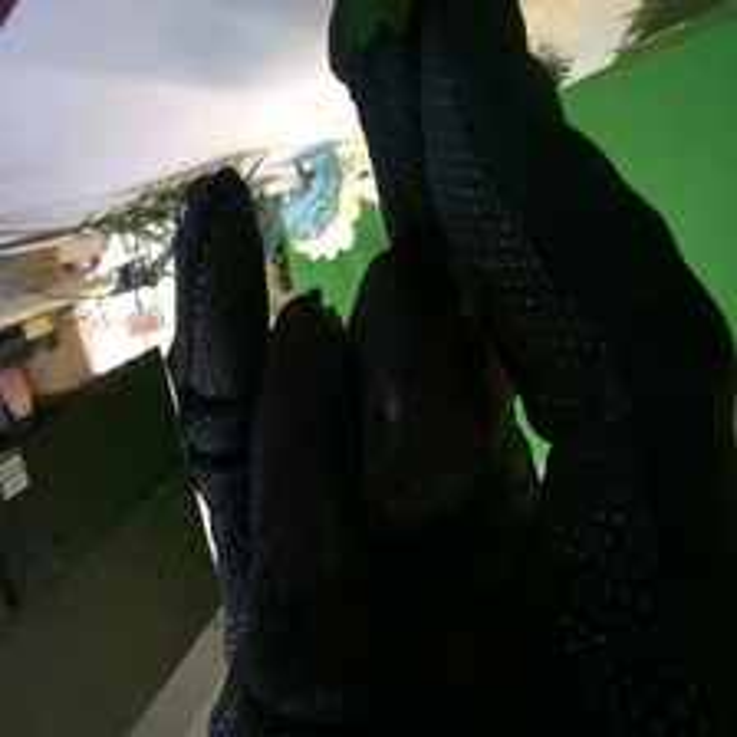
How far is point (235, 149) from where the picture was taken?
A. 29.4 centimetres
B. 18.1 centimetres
B
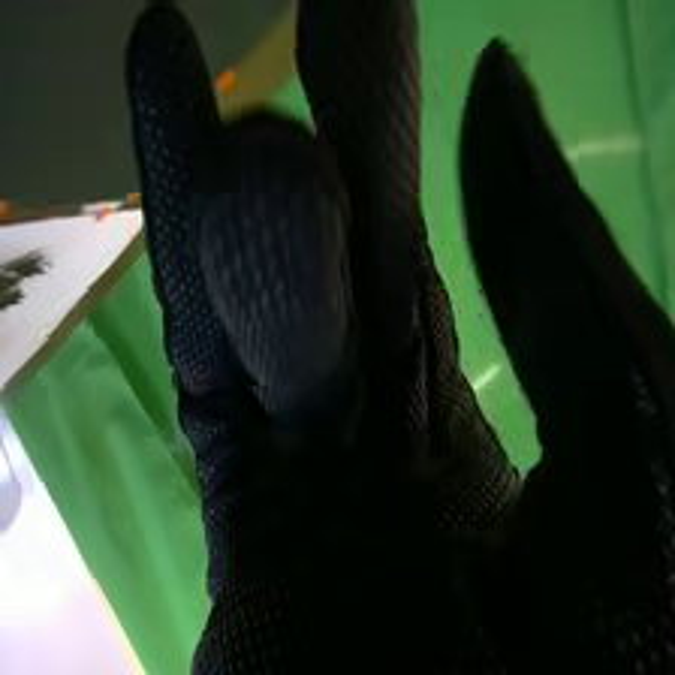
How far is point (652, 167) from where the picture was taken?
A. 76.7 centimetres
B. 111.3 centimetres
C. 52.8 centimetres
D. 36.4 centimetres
A
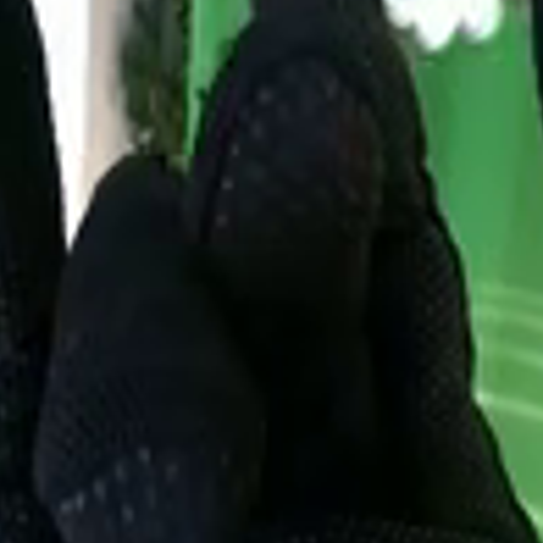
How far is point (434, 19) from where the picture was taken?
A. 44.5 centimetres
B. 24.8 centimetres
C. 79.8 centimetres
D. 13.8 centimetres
B
